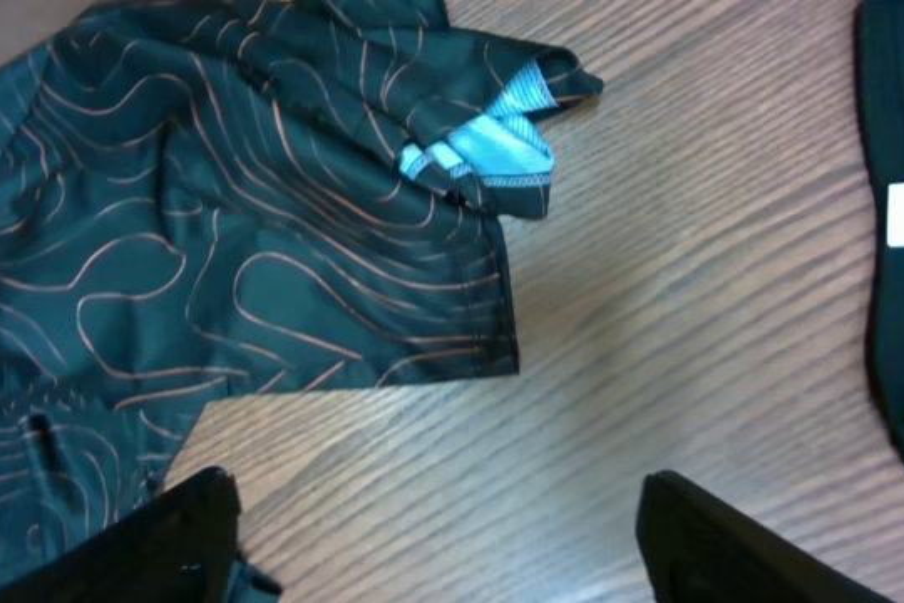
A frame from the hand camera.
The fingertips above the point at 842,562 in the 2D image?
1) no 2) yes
2) yes

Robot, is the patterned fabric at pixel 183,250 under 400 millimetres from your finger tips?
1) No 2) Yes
2) Yes

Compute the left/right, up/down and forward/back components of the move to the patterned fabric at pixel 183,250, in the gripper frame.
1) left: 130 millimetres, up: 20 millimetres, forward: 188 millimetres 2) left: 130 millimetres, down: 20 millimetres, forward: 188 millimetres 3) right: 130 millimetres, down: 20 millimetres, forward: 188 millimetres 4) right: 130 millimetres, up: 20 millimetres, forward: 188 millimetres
2) left: 130 millimetres, down: 20 millimetres, forward: 188 millimetres

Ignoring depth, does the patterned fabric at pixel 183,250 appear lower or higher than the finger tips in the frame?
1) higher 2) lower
1) higher

